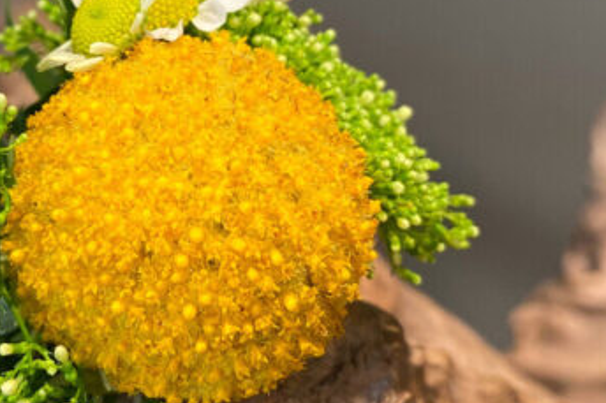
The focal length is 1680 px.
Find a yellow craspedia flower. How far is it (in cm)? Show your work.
Pixel: (191, 220)
Opposite edges: (14, 168), (363, 273)
Apparent size = √((363 − 14)² + (273 − 168)²) = 364 px
Physical size ≈ 2.9 cm
Distance from the camera = focal length × physical size / apparent size = 1680 × 2.9 / 364 = 13.4 cm
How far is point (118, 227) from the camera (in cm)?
12.8
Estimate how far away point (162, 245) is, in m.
0.128
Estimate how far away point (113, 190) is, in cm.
13.0
